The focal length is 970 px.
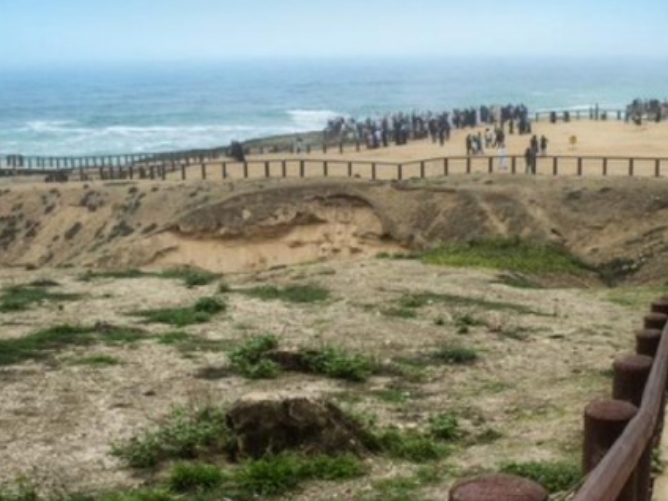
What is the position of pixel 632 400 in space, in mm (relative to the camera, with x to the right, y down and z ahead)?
(1535, 776, 4886)

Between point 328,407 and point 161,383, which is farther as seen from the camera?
point 161,383

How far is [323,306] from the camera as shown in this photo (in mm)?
16006

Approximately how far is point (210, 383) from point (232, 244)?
68.9 feet

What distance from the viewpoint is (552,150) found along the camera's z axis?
45.8 meters

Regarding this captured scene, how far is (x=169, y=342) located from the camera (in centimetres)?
1292

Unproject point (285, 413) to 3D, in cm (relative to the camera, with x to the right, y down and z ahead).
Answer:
(-37, 128, 771)

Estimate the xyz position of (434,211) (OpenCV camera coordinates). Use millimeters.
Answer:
(3086, -1193, 29931)

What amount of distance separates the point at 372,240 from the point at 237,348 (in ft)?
60.7

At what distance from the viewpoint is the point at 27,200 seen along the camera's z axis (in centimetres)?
3806

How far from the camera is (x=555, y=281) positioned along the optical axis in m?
22.6

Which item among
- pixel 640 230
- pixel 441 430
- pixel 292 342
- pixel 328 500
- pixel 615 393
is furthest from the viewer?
pixel 640 230

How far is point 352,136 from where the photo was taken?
59.1 metres

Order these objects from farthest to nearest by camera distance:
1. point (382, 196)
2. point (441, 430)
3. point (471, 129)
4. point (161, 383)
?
point (471, 129) → point (382, 196) → point (161, 383) → point (441, 430)

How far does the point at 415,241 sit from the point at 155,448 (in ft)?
70.8

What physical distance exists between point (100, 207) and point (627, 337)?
83.7ft

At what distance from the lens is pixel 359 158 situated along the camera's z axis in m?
45.0

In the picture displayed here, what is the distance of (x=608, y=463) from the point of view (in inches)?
118

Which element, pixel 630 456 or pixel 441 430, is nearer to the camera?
pixel 630 456

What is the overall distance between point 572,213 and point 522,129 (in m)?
28.1

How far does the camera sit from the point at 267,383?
34.9 ft

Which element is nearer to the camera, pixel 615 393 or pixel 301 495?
pixel 615 393

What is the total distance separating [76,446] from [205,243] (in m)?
23.2
